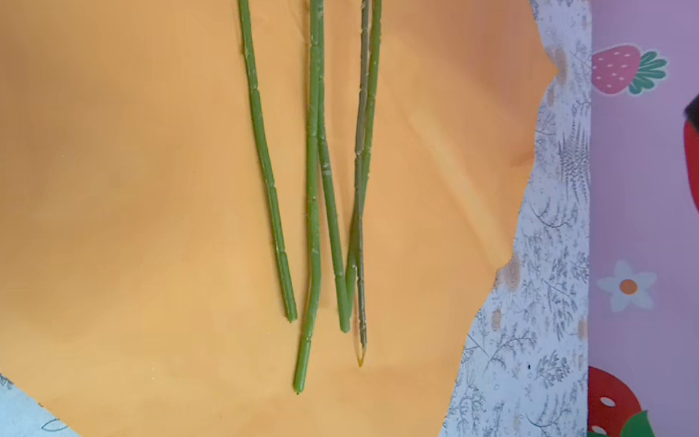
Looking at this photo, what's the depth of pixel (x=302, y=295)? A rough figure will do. Approximately 0.28 metres.
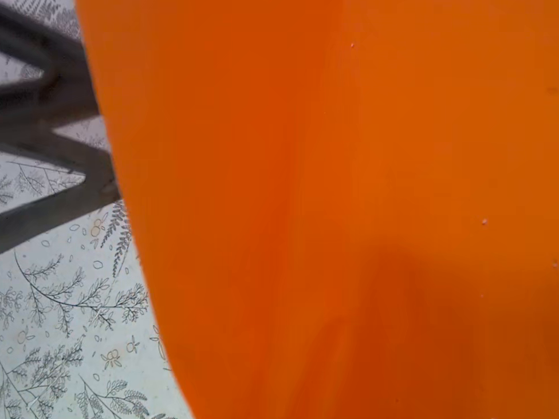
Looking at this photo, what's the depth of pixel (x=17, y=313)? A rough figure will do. Approximately 0.29 metres.
